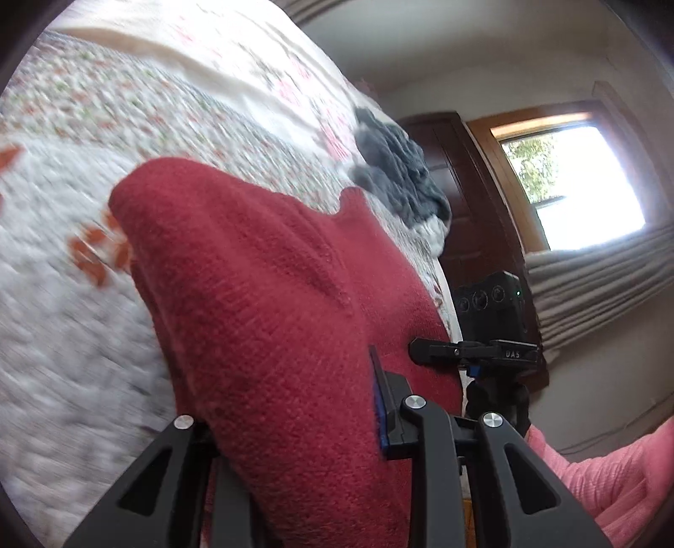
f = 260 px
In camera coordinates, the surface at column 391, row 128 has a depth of 918 millimeters.
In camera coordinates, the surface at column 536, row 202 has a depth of 1274 millimeters.
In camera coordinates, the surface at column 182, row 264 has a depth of 63 millimeters.
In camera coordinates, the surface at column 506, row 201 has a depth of 1311 millimeters.
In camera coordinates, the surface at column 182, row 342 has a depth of 61 millimeters.
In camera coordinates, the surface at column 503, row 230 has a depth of 1221 millimeters.
